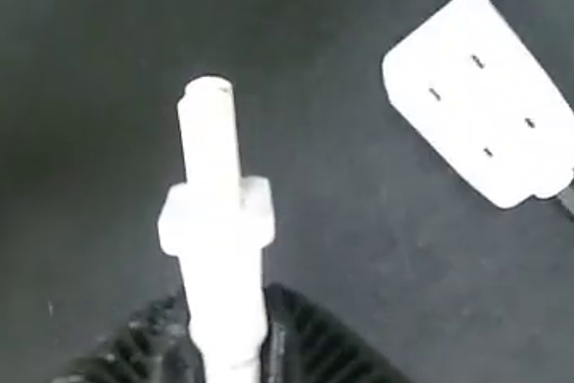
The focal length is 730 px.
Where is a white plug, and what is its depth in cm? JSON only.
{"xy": [464, 79], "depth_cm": 17.1}
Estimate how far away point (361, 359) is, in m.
0.110
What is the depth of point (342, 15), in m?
0.181
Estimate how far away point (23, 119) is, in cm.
20.1
